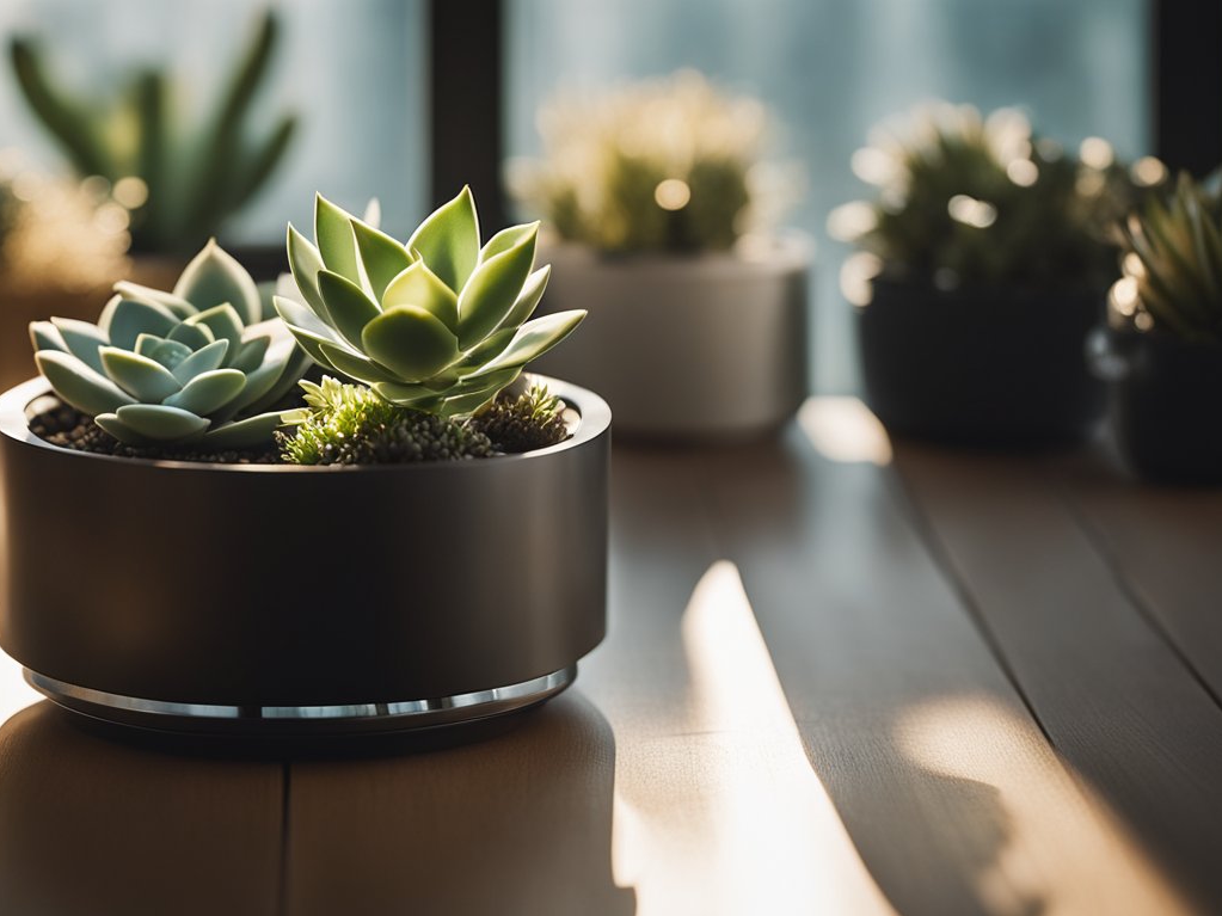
Could you estimate how far the cluster of succulents at (336,323) is from the camera? (Unit: m) No need to be exact. Answer: Approx. 0.88 m
am i right that the planter base ring is further from camera than the white ceramic pot at (685,337) Answer: No
Let me know the depth of the dark round planter at (299,579). (Unit: m) No need to be exact. Answer: Approx. 0.88 m
Of pixel (136,781) and pixel (1073,431), which has the smaller depth? Answer: Pixel (136,781)
How far is the succulent rosette at (422,306) to the planter base ring at (300,715)? (Unit: m) No need to be exact. Answer: Approx. 0.14 m
Please tell me the depth of the succulent rosette at (422,306) as seen from the camera. (Unit: m) No need to be exact. Answer: Approx. 0.88 m
What is the Euclidean distance between the white ceramic pot at (685,337) and the cluster of succulents at (336,323)? (Unit: m) No need to be exact. Answer: Approx. 0.54 m
